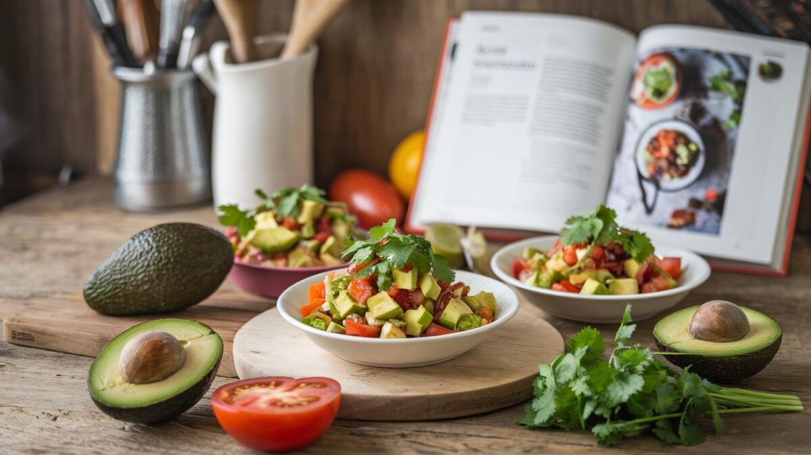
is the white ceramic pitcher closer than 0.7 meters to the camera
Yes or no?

no

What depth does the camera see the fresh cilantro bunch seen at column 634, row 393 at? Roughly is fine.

0.92 meters

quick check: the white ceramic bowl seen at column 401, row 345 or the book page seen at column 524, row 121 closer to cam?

the white ceramic bowl

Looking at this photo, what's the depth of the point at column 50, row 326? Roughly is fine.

1.08 meters

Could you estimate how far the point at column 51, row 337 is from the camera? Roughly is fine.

1.08 meters

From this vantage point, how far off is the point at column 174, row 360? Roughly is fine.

0.94 meters

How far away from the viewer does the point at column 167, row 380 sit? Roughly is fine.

0.94 meters

